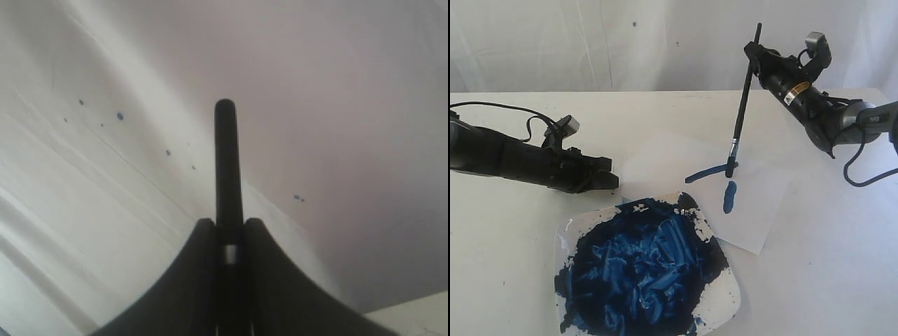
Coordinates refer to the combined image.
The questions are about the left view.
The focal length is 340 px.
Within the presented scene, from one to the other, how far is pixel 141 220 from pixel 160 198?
0.09 m

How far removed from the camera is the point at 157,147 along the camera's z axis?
18.76 inches

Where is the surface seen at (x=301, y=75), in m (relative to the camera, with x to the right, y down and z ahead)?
(0.073, -0.071, 0.319)

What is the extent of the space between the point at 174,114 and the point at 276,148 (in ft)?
0.44

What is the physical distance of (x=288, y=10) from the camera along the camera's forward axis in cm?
29.4

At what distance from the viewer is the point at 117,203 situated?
0.60 meters

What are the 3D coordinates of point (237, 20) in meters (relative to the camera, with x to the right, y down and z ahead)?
(0.013, -0.122, 0.319)

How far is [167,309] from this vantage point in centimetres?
6.9

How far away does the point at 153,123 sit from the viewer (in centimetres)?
45.4

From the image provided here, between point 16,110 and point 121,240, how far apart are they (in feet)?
0.97

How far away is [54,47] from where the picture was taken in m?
0.46

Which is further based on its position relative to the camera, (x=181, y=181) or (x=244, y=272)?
(x=181, y=181)

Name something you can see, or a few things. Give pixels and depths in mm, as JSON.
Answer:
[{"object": "black handle", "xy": [225, 161], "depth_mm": 124}]

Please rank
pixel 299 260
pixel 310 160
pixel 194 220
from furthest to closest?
pixel 194 220 → pixel 299 260 → pixel 310 160

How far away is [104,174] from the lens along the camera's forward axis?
0.57 meters

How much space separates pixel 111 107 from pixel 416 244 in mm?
401

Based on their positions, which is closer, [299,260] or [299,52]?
[299,52]

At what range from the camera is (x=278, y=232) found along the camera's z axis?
44.7 centimetres
